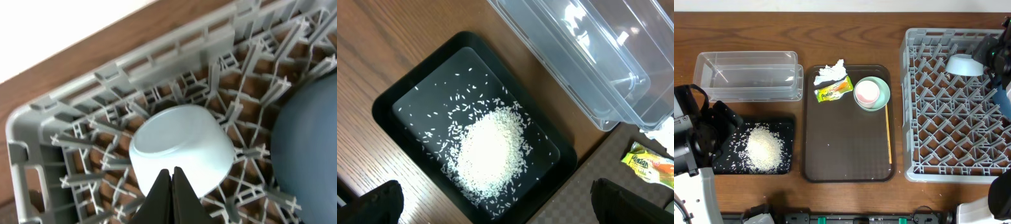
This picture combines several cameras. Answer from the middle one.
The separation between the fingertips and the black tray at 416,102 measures 0.267 m.
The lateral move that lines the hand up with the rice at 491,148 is 0.007 m left.
